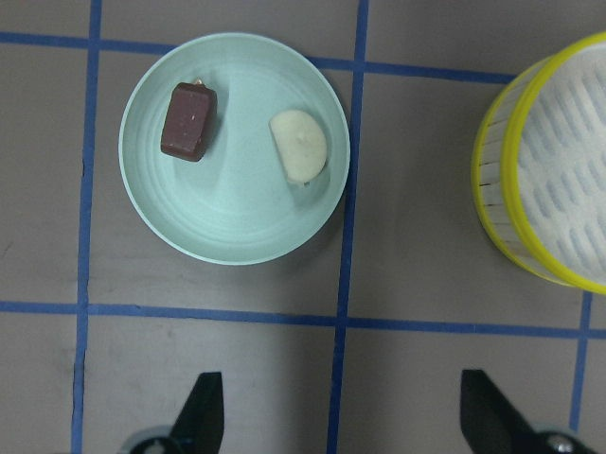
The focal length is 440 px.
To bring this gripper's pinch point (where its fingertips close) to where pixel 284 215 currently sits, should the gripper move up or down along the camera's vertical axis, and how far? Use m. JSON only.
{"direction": "up", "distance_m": 0.069}

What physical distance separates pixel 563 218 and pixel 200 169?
1.019 feet

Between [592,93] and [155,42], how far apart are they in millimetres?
372

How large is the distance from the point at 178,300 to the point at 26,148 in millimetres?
194

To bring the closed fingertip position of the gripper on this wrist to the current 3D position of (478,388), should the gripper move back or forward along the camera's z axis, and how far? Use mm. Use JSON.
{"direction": "back", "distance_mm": 26}

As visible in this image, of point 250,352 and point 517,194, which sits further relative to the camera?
point 250,352

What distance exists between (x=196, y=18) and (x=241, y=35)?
0.182 feet

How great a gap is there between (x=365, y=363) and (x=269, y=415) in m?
0.105

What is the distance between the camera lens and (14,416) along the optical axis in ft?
1.343

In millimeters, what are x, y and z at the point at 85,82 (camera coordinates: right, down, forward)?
(-200, -130, 395)

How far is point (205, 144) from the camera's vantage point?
0.382 m

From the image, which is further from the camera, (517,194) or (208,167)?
(208,167)

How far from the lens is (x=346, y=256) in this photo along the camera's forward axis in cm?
41.7

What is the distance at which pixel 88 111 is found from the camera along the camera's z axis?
396 mm

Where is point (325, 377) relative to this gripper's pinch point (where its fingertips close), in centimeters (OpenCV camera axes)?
(0.6, 8.8, 26.2)

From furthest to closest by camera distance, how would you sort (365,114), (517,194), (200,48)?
1. (365,114)
2. (200,48)
3. (517,194)

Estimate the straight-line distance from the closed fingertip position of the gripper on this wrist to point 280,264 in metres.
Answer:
0.257

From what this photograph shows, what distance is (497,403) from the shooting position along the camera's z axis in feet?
0.409

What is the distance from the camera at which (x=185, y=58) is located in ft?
1.243

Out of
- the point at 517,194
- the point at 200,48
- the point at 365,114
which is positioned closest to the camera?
the point at 517,194

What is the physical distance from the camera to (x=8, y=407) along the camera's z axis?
409mm

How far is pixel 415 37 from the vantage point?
0.407 meters

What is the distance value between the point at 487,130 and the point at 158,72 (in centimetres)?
29.4

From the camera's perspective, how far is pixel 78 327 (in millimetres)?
408

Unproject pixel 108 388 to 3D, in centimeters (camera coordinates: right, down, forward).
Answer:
(-18.7, 15.3, 41.2)

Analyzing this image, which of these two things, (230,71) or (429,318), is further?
(429,318)

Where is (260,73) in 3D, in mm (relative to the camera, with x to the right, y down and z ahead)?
(-42, -139, 397)
